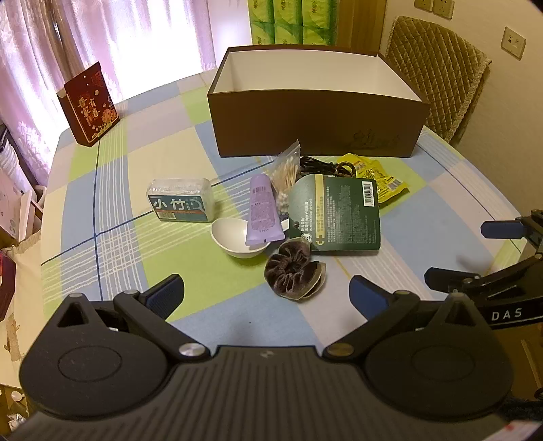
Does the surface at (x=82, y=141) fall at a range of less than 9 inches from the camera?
Nope
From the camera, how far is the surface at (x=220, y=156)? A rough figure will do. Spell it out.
Sixteen inches
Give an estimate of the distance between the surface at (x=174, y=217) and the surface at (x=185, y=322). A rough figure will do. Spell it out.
Six inches
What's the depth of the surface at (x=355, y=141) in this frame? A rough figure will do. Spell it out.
Fifteen inches
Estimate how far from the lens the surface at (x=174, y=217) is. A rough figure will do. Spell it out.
Thirteen inches
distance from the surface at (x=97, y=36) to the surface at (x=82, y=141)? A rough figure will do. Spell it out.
Forty inches
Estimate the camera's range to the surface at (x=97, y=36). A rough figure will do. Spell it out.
Thirty-four inches
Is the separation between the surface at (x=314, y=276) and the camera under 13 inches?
Yep
